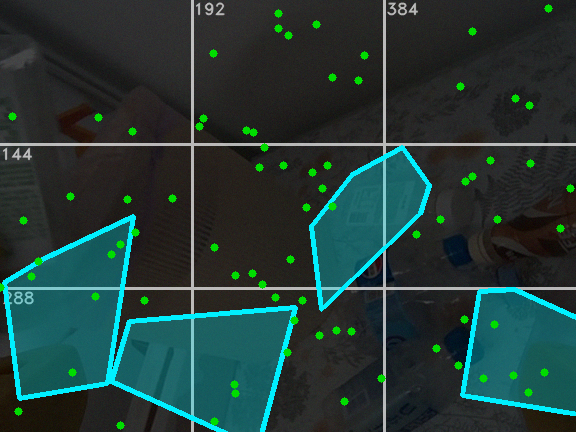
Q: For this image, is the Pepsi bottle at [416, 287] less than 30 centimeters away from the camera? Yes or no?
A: no
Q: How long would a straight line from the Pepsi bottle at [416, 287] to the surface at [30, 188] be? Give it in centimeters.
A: 34
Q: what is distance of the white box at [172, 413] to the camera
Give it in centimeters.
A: 62
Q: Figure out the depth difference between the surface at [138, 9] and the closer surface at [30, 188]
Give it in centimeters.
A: 49
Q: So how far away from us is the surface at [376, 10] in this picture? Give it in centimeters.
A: 61
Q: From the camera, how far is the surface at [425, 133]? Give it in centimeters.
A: 59
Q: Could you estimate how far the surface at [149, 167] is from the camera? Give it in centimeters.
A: 45
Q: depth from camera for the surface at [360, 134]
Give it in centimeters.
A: 70
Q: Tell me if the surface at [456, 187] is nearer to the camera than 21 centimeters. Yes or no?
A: no
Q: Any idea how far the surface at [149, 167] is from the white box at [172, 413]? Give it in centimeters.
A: 35
